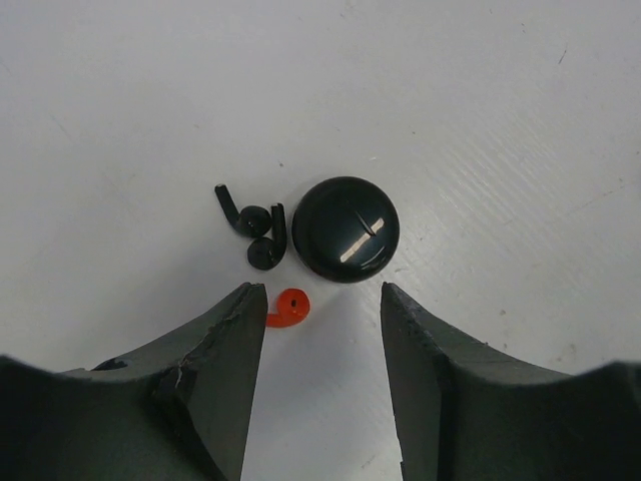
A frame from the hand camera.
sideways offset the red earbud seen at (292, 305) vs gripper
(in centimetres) It's 1.3 centimetres left.
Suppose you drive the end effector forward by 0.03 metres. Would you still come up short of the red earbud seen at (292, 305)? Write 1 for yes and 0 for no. 0
